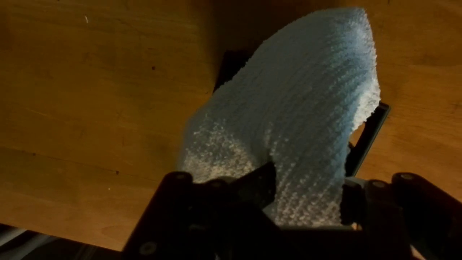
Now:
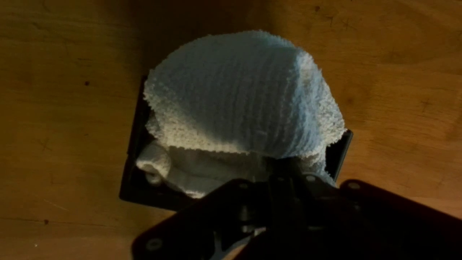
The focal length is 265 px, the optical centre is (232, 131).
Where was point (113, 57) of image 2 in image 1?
[174, 48]
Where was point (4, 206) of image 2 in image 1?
[89, 157]
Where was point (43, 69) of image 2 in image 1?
[122, 55]
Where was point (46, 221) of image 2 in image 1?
[117, 171]
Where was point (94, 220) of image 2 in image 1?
[151, 175]
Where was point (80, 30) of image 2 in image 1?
[151, 25]
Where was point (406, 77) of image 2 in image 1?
[438, 79]
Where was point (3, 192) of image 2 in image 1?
[89, 146]
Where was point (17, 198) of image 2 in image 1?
[98, 152]
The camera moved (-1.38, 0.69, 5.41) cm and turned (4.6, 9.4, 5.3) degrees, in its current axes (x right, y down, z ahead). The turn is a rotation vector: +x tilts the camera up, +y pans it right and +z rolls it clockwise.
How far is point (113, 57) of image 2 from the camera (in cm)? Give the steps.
Match in image 1: (174, 48)
Lens distortion: small
With the camera's turn undone = (174, 48) rotated by (-4.6, -9.4, -5.3) degrees = (121, 75)
Shift in y = 75 - 57 = 18 px
Pixels from centre = 75 - 131 = -56 px
Depth = (focal length * move down - pixels from centre * move ahead) / shift = (265 * 0.69 - (-56) * 5.41) / 18 = (182.85 - (-302.96)) / 18 = 485.81 / 18 = 27.0 cm
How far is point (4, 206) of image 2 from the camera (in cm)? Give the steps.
Match in image 1: (89, 157)
Lens distortion: small
With the camera's turn undone = (89, 157) rotated by (-4.6, -9.4, -5.3) degrees = (29, 200)
Shift in x = 29 - 4 = 25 px
Pixels from centre = 29 - 232 = -203 px
Depth = (focal length * move right - pixels from centre * move ahead) / shift = (265 * (-1.38) - (-203) * 5.41) / 25 = (-365.7 - (-1098.23)) / 25 = 732.53 / 25 = 29.3 cm
